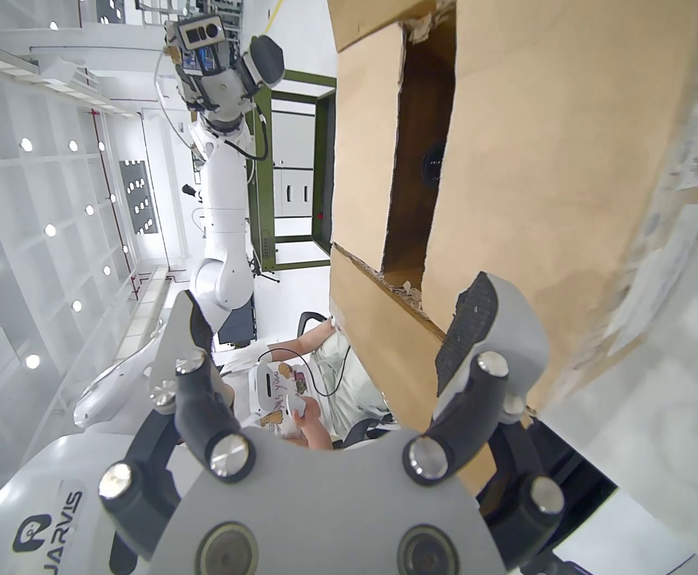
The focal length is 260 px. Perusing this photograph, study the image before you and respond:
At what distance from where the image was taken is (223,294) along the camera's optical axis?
1.720 feet

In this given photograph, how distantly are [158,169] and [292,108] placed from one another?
5.474 metres

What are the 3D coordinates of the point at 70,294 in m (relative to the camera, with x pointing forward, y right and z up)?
(4.147, -4.931, -0.138)

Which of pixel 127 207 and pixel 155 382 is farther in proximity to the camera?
pixel 127 207

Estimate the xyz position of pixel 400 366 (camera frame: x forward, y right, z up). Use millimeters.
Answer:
(279, 52, -83)

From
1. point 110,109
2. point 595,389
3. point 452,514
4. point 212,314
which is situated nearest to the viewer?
point 452,514

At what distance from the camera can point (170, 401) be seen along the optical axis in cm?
7.6

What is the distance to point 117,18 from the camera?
3671 millimetres

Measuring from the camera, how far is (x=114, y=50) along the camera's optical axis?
11.358 feet

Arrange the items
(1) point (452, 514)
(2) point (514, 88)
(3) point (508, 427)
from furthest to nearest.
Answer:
(2) point (514, 88)
(3) point (508, 427)
(1) point (452, 514)

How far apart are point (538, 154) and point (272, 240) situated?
890 mm

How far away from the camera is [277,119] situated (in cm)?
149.6

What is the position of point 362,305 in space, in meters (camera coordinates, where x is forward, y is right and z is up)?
(0.334, 0.015, -0.023)

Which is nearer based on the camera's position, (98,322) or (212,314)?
(212,314)

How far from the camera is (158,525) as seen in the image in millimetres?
52

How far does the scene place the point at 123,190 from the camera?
5.321 m

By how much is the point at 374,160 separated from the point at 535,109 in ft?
0.493

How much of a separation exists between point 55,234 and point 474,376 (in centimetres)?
640.5

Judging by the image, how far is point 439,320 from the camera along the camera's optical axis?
0.220 m

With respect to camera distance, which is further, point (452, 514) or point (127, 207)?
point (127, 207)

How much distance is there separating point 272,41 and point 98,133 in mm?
7497

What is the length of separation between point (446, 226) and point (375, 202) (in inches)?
3.65

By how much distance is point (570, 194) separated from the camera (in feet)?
0.388
